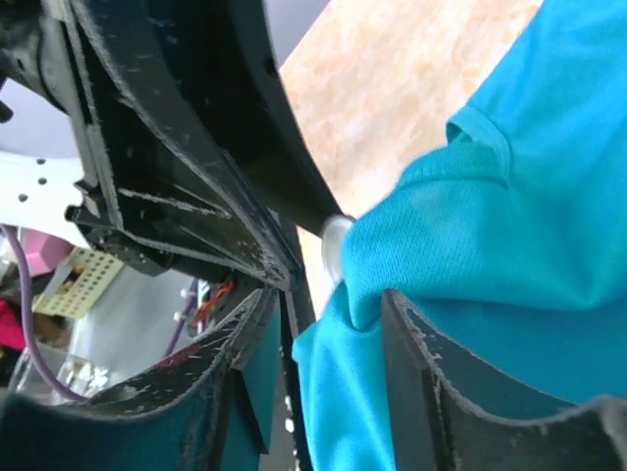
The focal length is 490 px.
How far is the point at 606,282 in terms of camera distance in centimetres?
16.3

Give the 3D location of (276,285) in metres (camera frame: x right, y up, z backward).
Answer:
(-0.014, -0.019, -0.192)

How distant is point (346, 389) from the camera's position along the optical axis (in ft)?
0.69

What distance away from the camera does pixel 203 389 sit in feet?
0.25

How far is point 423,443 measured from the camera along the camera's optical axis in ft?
0.26

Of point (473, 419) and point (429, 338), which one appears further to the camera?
point (429, 338)

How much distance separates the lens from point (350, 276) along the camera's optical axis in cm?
17.7

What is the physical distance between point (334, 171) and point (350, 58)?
0.443 ft

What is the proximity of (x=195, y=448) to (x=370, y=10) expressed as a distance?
1.637 feet

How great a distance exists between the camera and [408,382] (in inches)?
3.71

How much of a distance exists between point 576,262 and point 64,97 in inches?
8.04

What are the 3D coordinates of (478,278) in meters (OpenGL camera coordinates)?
(0.056, -0.015, -0.163)

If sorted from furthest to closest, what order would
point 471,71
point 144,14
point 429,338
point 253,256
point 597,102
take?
1. point 471,71
2. point 597,102
3. point 253,256
4. point 144,14
5. point 429,338

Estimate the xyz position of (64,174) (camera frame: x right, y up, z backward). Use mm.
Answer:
(-202, 50, -406)

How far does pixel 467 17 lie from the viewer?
35.6 centimetres

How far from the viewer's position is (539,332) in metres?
0.18

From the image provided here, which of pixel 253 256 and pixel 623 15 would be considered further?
pixel 623 15

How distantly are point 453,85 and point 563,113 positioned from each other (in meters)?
0.12

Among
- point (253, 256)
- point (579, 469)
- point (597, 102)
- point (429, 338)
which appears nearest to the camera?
point (579, 469)

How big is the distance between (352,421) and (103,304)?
0.73 metres

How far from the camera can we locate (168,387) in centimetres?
7.8

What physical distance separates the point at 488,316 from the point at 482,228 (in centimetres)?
3.5
